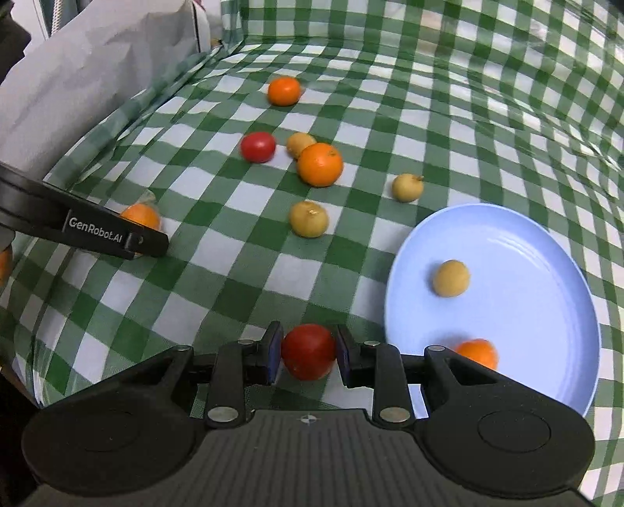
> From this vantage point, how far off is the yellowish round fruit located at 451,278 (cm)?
roughly 18.0 centimeters
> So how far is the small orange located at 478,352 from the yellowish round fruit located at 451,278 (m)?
roughly 0.055 meters
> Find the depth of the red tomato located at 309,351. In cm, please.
roughly 12.7 centimeters
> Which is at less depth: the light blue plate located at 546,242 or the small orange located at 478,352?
the small orange
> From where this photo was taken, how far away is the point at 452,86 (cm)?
roughly 34.3 centimeters
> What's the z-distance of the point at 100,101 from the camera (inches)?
roughly 9.7 inches
